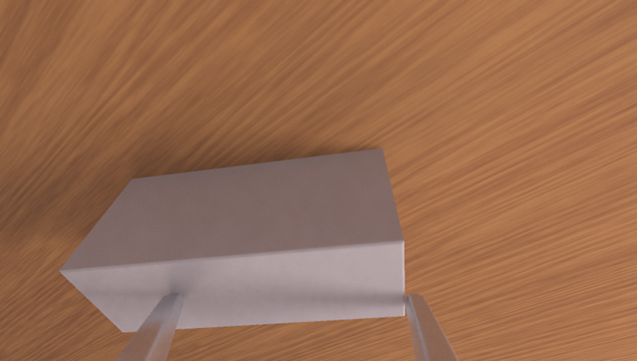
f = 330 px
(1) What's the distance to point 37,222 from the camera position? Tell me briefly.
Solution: 0.156 metres, roughly.
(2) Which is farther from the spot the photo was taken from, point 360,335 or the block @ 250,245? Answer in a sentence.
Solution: Point 360,335 is the farther one.
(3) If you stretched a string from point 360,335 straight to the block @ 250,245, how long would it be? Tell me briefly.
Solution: ~0.150 metres
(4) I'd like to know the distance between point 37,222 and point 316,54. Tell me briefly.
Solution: About 0.156 metres apart.
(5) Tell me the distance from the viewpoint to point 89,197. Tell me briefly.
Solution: Roughly 0.145 metres from the viewpoint.
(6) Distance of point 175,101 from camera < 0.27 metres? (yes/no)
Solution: Yes
